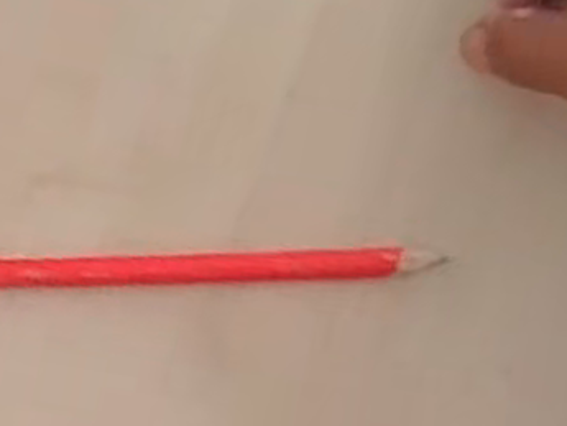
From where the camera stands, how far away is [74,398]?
44.7 cm

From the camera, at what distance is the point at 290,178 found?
0.445 metres

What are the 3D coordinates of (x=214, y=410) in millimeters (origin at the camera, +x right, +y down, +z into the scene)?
(-24, 68, 444)

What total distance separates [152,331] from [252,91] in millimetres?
89

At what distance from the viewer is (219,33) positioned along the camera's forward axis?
1.448ft

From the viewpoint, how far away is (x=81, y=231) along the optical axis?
44.6 cm

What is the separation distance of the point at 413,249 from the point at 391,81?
0.057 m

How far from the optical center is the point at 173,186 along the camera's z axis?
44.4 centimetres

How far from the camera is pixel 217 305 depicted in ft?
1.441

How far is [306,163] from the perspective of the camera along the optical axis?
0.444 m

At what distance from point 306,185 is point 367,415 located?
0.267 feet

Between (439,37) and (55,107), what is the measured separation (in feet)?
0.437

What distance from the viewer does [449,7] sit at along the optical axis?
437 millimetres

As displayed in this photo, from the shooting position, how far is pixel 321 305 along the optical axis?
43.3 centimetres

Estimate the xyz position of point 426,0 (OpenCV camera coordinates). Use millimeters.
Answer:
(47, -70, 437)

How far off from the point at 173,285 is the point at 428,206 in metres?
0.091

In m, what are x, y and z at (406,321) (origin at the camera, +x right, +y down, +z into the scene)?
(0.041, 0.037, 0.439)

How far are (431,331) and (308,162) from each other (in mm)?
71
